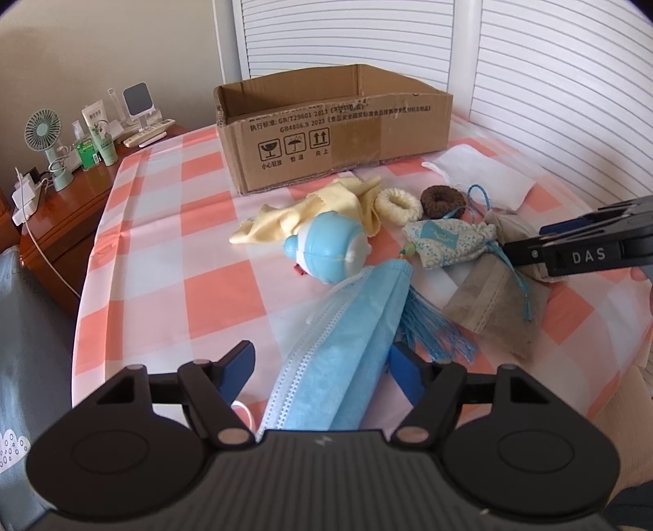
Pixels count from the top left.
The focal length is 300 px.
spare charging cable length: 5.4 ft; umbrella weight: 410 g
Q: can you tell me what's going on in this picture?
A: a black gripper is reaching over a table with a pink and white checked cloth, where a cardboard box, a blue face mask, hair ties, small pouches and a round blue and white toy are laid out.
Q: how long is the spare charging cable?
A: the spare charging cable is 5.4 ft long.
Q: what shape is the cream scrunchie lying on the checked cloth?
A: a ring
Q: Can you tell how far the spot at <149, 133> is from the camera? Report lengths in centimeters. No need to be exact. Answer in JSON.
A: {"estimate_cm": 58}
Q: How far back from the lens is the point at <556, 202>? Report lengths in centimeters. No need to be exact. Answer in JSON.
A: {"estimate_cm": 26}
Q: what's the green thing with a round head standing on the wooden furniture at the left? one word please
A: fan
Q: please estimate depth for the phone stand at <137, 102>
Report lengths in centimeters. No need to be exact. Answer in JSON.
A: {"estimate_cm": 54}
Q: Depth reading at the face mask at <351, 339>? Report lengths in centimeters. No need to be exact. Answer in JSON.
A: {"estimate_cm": 15}
